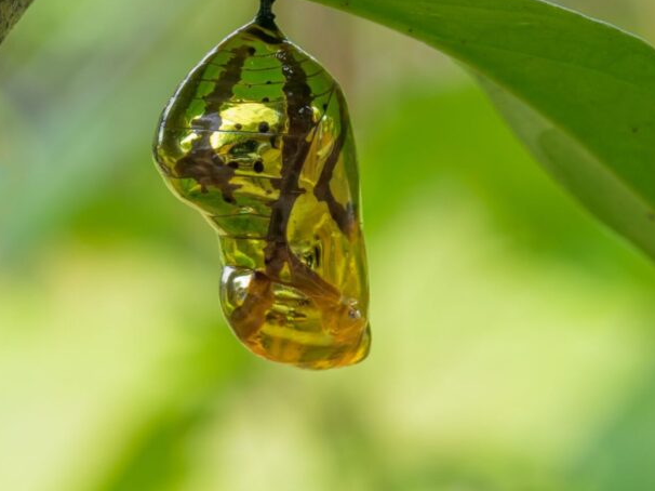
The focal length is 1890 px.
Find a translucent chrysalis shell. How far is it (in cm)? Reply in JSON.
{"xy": [272, 193], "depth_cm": 11.0}
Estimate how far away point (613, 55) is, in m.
0.094
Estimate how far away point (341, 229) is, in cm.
11.5
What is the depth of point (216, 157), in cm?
10.6
